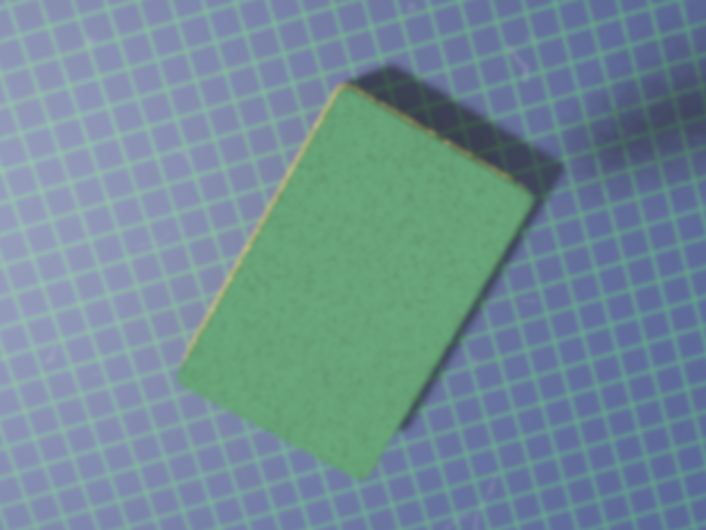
what depth is the sponge seen at (x=353, y=283) at
A rough figure will do. Answer in a sentence.
The estimated depth of the sponge seen at (x=353, y=283) from the camera is 35 cm.

So how far away from us is the spot at (x=138, y=14) in this picture? A rough figure will do. Answer in a sentence.
The spot at (x=138, y=14) sits 37 cm from the camera.

How far from the camera would you say the spot at (x=249, y=122) is? A rough figure will do. Answer in a sentence.
The picture puts the spot at (x=249, y=122) at a depth of 38 cm.

What distance separates the sponge seen at (x=353, y=283) from the spot at (x=249, y=122)? A rough figure will do. Answer in a sentence.
As the crow flies, the sponge seen at (x=353, y=283) to the spot at (x=249, y=122) is 7 cm.

